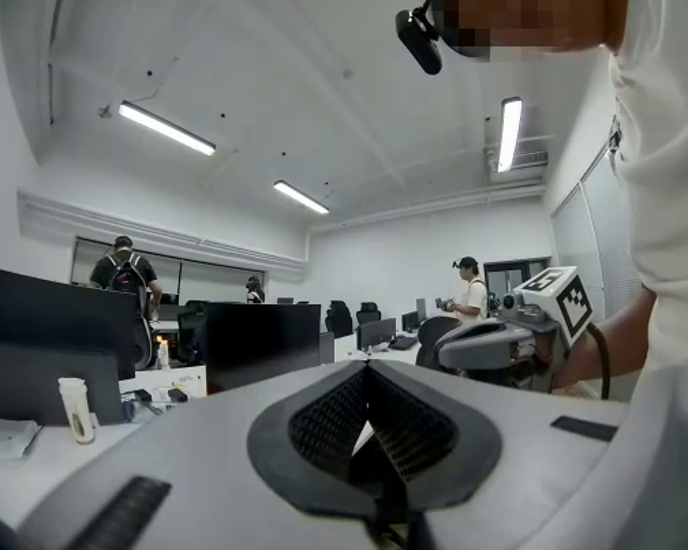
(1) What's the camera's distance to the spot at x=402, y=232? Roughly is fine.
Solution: 384 cm
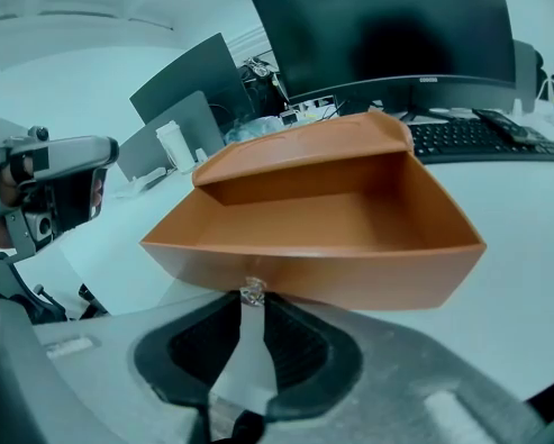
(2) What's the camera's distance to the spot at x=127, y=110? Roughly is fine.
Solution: 135 cm
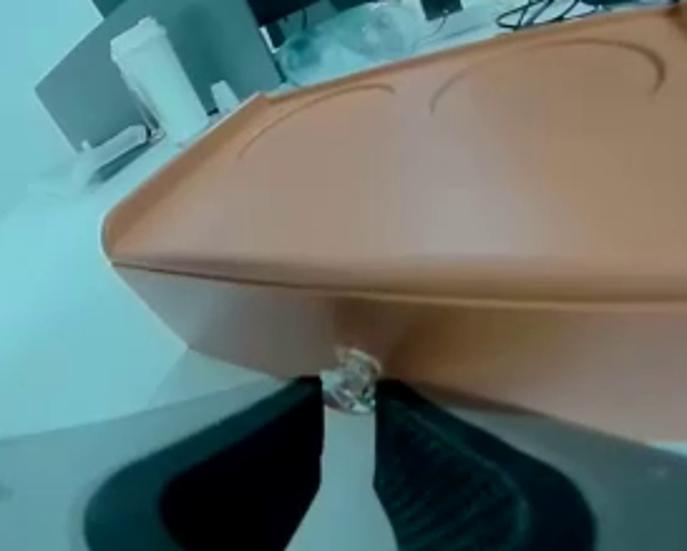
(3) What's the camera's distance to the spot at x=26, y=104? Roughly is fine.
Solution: 138 cm
